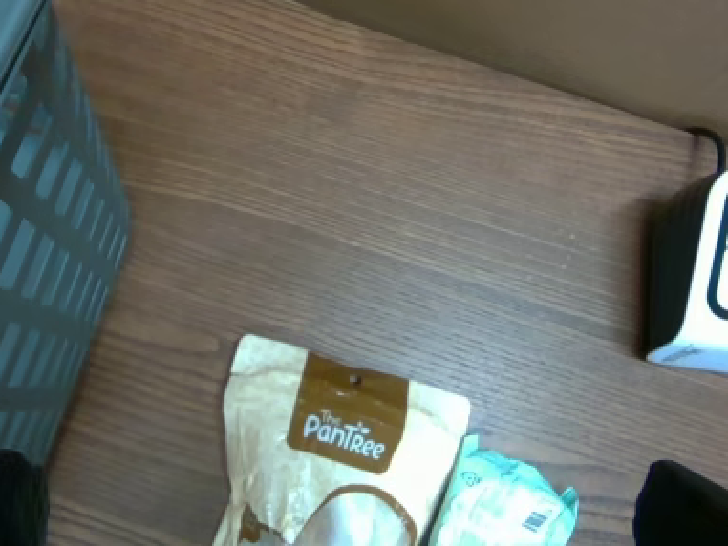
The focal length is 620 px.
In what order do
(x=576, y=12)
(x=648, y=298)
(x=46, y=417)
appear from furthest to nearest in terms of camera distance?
(x=648, y=298), (x=576, y=12), (x=46, y=417)

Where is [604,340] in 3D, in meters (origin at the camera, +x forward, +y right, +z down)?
(0.431, 0.164, 0.046)

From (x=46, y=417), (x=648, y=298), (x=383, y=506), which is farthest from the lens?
(x=648, y=298)

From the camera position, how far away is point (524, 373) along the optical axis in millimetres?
420

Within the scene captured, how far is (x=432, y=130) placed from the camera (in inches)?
17.74

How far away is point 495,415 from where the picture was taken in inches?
16.23

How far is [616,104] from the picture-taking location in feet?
1.548

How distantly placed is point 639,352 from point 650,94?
183mm

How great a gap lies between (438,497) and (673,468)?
1.016 feet

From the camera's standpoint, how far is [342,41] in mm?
459

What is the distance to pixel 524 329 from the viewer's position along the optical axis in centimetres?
42.6

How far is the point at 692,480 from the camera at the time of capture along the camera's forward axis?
0.086 metres

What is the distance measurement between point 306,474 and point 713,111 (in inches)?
14.74

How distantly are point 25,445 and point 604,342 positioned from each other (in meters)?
0.361

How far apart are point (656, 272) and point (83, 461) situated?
39.4 centimetres

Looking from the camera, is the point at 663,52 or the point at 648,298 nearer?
the point at 663,52

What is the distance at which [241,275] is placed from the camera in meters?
0.414

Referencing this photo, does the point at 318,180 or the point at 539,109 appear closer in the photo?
the point at 318,180

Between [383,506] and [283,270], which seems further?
[283,270]

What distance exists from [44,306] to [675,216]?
380 millimetres

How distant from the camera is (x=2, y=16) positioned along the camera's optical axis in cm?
15.3

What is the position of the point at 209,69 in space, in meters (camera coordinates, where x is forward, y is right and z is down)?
(0.443, -0.112, -0.147)

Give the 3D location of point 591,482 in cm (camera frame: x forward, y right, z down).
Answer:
(41.0, 14.7, 13.6)
